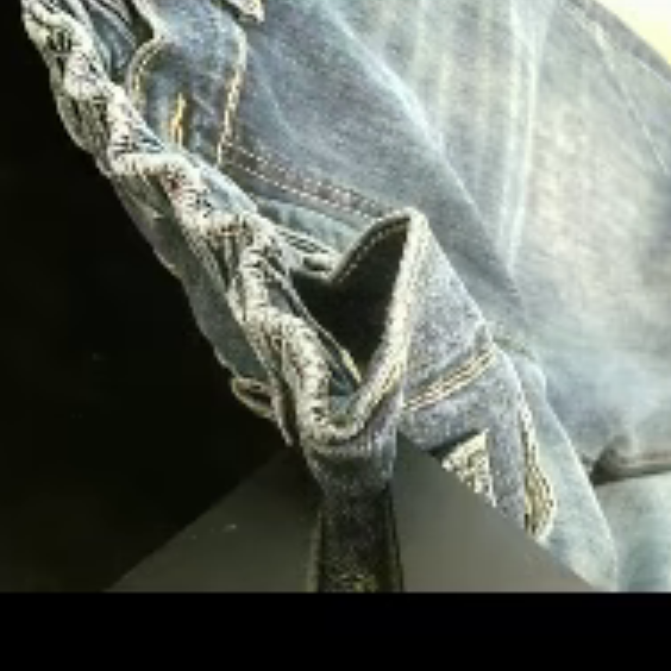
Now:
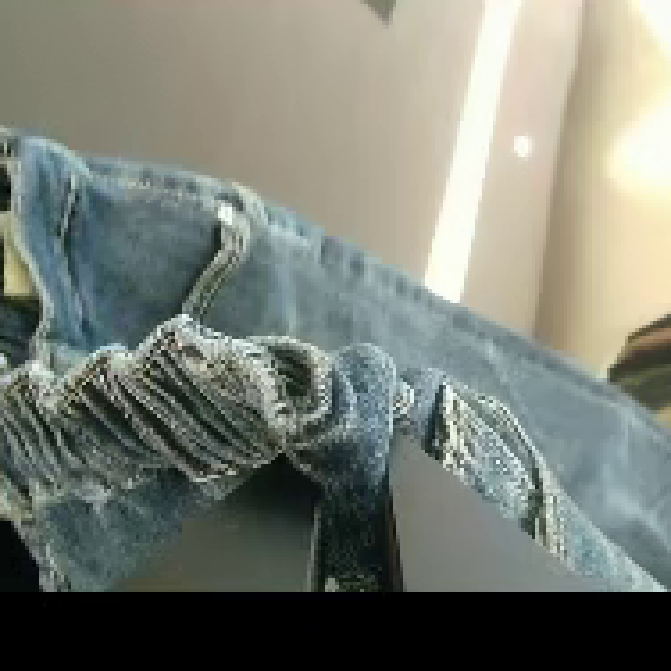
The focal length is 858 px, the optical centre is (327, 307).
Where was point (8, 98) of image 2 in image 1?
out of view
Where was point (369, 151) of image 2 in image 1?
out of view
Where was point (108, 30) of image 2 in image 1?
out of view
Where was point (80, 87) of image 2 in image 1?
out of view
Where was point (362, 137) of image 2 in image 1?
out of view
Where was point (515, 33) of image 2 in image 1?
out of view
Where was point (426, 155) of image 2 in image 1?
out of view
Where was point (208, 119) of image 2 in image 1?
out of view
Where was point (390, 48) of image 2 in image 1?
out of view
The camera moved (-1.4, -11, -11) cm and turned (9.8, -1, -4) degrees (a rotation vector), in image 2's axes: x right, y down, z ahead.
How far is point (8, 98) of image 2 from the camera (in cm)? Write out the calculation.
In image 1: out of view, so can't triangulate
Depth by eye ≈ 35.1 cm
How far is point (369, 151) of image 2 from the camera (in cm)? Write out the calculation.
In image 1: out of view, so can't triangulate
Depth by eye ≈ 49.8 cm
